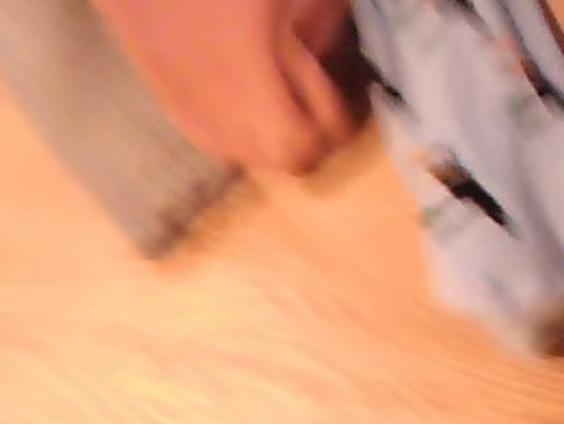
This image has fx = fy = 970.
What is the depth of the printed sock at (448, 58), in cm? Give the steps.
Real size ≈ 4.9 cm
Edge pixels: (380, 80), (549, 28)
Size in pixels = sqrt((549 - 380)^2 + (80 - 28)^2) = 177 px
Distance from the camera = focal length * real size / size in pixels = 970 * 4.9 / 177 = 26.9 cm
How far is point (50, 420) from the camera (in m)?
0.303
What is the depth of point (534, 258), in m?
0.254
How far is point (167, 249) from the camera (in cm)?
30.7
